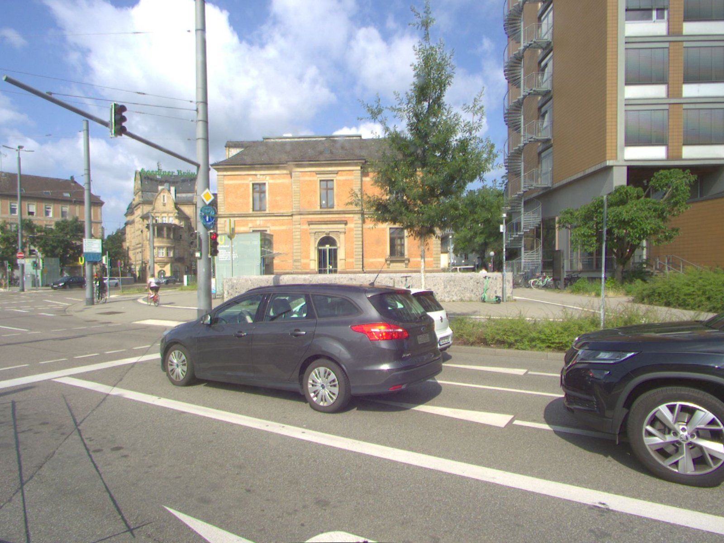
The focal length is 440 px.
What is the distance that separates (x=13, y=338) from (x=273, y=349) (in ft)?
35.1

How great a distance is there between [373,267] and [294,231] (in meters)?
7.67

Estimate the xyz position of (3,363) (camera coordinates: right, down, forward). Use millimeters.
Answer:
(-6803, 1682, 8089)

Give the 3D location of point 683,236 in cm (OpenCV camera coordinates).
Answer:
(1895, -198, 2720)

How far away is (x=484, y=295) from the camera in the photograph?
67.3 ft

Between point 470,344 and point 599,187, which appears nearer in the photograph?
point 470,344

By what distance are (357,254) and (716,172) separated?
984 inches

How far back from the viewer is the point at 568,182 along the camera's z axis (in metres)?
32.9

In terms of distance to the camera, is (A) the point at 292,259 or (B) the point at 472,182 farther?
(A) the point at 292,259

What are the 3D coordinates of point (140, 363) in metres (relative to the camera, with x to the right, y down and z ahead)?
(-4.18, 1.67, 8.15)

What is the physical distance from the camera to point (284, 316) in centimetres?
621

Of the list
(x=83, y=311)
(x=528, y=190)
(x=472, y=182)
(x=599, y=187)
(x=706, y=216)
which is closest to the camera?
(x=472, y=182)

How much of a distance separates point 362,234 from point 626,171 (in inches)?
788

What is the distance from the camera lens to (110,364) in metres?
8.05

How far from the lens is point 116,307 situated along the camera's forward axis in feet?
73.4

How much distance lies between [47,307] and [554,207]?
116 ft

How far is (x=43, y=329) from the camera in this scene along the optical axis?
1412 centimetres

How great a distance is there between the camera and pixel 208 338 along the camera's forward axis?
20.0 feet

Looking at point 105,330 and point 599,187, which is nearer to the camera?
point 105,330

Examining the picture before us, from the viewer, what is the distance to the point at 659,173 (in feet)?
94.6

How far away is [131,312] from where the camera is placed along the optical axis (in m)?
19.9

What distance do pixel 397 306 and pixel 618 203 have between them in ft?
83.0

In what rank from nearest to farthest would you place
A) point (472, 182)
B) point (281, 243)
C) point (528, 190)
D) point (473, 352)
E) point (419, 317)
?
point (419, 317) < point (473, 352) < point (472, 182) < point (528, 190) < point (281, 243)
